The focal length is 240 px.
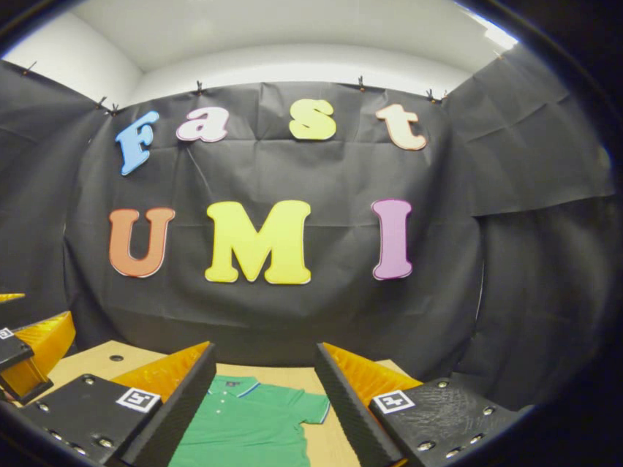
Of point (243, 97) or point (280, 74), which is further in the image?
point (280, 74)

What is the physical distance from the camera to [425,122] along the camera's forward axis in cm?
97.6

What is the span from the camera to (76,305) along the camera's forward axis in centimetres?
57.4

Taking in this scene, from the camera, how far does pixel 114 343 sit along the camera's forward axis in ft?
1.954

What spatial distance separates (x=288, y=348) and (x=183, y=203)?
70.7cm

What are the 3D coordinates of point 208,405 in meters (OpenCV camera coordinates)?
(-0.232, 0.497, 0.394)

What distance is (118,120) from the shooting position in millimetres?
737

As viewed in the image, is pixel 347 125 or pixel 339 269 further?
pixel 347 125

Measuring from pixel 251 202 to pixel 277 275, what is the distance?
306 mm

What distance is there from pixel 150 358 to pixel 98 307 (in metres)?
0.349

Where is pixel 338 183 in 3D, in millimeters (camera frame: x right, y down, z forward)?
(108, -215, 866)

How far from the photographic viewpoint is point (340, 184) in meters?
0.865

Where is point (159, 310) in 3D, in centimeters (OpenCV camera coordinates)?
(-52.9, 31.8, 66.2)

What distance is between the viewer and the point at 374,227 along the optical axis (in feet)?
2.697

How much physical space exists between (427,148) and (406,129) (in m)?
0.143

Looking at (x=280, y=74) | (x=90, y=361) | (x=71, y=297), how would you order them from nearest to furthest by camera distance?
(x=90, y=361), (x=71, y=297), (x=280, y=74)

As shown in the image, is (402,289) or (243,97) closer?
(402,289)

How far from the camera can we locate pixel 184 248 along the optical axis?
2.395ft

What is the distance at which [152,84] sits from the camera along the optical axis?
0.892 m

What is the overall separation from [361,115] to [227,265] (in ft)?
3.183

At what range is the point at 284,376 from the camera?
2.038 feet

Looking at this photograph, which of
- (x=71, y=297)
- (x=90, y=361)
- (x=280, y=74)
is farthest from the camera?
(x=280, y=74)

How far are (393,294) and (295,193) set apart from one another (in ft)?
1.771
